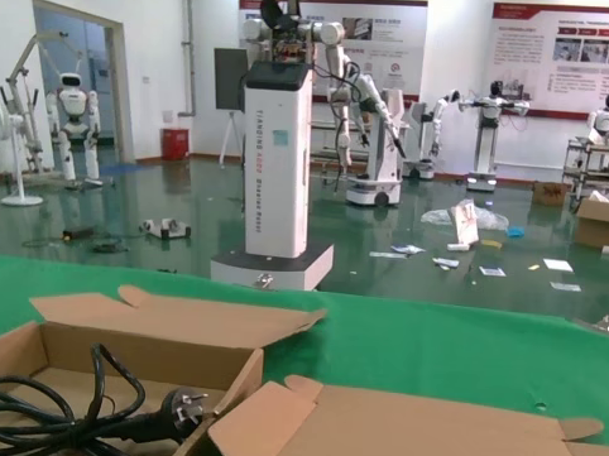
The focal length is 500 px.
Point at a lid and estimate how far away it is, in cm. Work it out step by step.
Pixel: (187, 320)
Endpoints: (35, 298), (300, 331)
Span in the image = √((300 − 35)² + (331 − 298)²) = 267 px
True span ≈ 30.8 cm
Depth = focal length × true span / span in the image = 500 × 30.8 / 267 = 57.7 cm
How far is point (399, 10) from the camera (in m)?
6.354
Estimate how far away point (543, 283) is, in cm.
347.2
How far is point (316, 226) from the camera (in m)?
4.573
